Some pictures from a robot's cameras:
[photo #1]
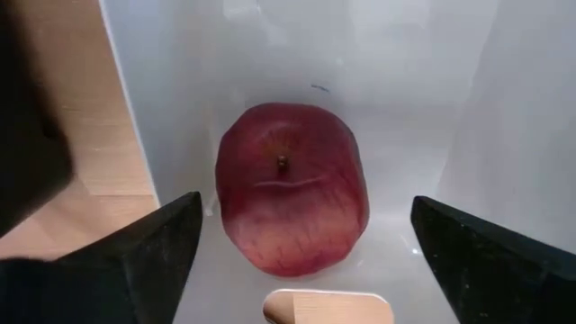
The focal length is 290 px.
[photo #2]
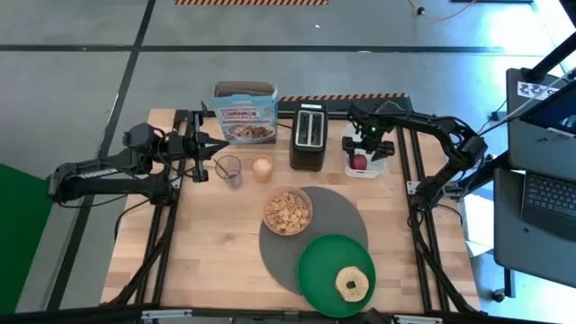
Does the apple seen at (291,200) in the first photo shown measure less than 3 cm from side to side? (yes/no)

no

